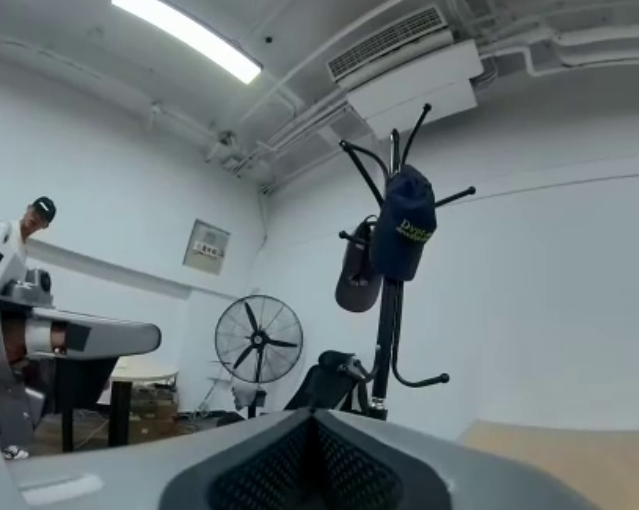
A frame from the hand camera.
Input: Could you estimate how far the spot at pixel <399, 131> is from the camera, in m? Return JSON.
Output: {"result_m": 1.848}
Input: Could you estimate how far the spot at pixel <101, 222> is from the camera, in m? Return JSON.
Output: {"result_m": 1.707}
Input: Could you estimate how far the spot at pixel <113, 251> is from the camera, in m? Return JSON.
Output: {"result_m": 1.758}
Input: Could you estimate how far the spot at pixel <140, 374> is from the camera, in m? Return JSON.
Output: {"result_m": 0.965}
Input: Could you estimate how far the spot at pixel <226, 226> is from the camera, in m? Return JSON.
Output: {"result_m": 2.675}
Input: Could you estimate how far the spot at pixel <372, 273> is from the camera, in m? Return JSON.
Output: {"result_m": 0.741}
